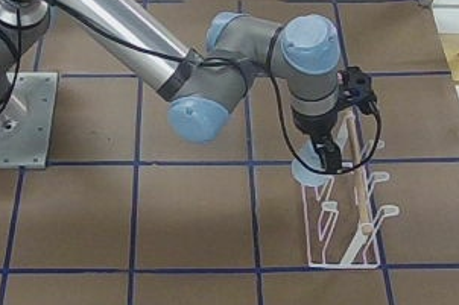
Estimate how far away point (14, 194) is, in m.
1.145
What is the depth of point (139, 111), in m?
1.246
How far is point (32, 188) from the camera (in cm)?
115.1
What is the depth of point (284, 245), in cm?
108.6
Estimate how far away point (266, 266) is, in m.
1.062
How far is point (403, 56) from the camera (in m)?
1.315
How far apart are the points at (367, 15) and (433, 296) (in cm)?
72.4
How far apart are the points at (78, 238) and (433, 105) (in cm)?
82.8
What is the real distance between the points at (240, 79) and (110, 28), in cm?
19.0
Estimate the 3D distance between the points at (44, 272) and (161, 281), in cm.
22.2
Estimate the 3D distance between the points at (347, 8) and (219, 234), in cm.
70.6
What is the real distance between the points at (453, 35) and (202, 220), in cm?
86.5
